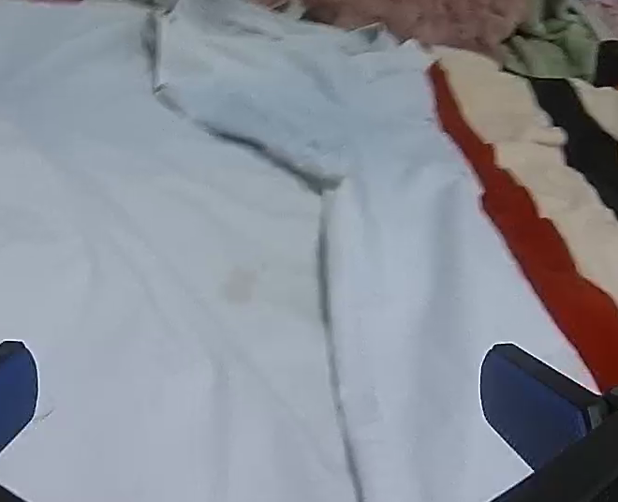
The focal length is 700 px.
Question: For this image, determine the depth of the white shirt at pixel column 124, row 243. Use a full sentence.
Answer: The white shirt at pixel column 124, row 243 has a depth from the camera of 38.0 centimeters.

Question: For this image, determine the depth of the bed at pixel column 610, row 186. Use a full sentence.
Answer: The bed at pixel column 610, row 186 has a depth from the camera of 68.6 centimeters.

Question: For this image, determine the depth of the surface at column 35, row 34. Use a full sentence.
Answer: The surface at column 35, row 34 has a depth from the camera of 56.1 centimeters.

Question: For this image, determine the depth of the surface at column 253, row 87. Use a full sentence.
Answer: The surface at column 253, row 87 has a depth from the camera of 60.0 centimeters.

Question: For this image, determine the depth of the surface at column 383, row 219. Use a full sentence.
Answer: The surface at column 383, row 219 has a depth from the camera of 48.2 centimeters.

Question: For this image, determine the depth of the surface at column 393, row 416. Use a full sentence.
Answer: The surface at column 393, row 416 has a depth from the camera of 32.7 centimeters.

